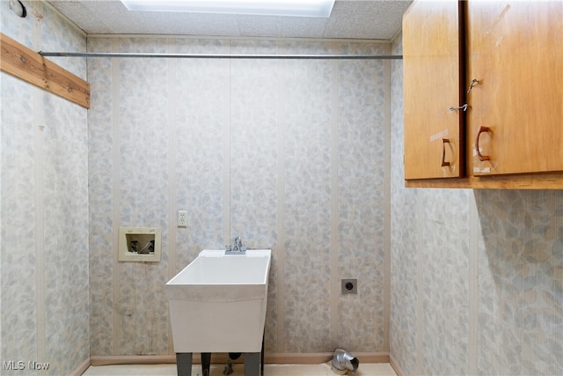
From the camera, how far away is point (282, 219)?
2.23 meters

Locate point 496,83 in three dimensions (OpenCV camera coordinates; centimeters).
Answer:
(54, -26, 73)

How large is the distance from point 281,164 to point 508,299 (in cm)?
154

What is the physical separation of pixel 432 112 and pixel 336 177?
123 centimetres

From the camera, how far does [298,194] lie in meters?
2.23

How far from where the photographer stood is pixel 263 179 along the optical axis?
2.22 m

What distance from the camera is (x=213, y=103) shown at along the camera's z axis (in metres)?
2.20

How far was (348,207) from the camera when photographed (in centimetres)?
224

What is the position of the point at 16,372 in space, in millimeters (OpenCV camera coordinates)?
(-1408, 981, 1532)

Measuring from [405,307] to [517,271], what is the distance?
107 cm

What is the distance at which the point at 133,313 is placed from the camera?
2.20 metres

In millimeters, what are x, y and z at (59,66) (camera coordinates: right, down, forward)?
(-1449, -792, 1882)

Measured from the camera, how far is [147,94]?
2.18m

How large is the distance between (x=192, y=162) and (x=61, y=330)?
140 cm

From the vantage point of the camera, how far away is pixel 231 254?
207cm

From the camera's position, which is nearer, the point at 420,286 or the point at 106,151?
the point at 420,286

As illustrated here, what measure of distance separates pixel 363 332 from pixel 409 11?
83.8 inches

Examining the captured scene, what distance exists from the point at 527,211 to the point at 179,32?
2.34m

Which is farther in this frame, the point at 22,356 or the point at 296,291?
the point at 296,291

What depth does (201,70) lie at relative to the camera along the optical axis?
219 centimetres
